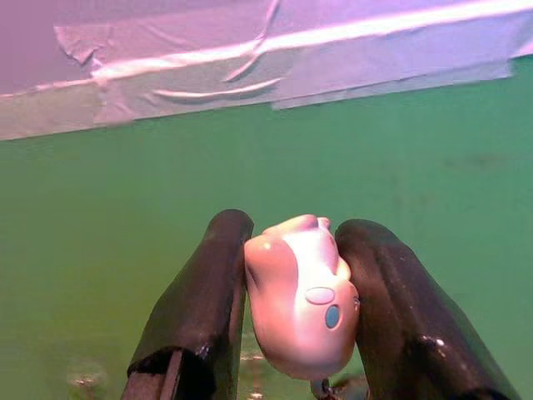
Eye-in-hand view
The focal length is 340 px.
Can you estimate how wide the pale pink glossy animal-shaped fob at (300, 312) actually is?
Looks like 2.4 centimeters.
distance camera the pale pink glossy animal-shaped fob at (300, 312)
7.0 centimeters or so.
